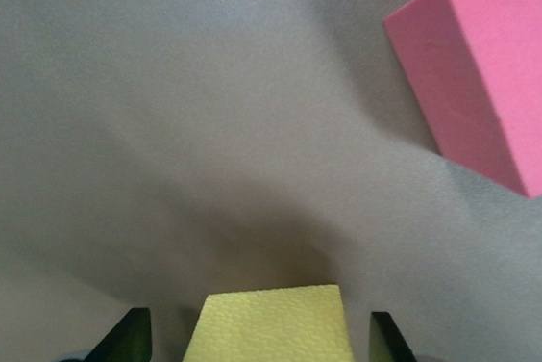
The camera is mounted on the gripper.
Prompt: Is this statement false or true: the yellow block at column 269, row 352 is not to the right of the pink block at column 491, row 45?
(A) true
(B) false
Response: (A)

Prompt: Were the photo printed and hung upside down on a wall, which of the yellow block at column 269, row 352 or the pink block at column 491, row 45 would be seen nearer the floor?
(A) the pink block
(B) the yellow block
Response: (A)

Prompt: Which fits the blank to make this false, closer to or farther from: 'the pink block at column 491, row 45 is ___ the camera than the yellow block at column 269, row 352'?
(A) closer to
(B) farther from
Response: (B)

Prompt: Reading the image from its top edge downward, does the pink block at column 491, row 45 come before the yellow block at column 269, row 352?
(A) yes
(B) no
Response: (A)

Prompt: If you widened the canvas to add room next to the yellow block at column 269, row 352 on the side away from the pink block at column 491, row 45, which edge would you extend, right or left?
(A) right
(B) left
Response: (B)

